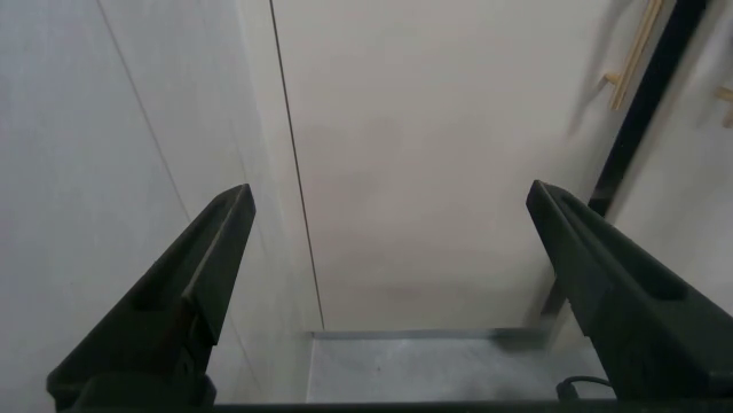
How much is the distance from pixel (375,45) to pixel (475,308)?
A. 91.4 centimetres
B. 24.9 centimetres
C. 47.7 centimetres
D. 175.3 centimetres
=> C
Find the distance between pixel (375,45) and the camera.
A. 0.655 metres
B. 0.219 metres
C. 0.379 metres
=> C
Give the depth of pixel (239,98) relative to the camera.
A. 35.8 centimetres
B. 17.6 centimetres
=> A
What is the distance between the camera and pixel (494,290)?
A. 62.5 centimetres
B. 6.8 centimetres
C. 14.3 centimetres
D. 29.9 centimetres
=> A
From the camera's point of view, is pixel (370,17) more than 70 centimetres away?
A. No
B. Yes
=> A
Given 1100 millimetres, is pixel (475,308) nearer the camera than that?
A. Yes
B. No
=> A
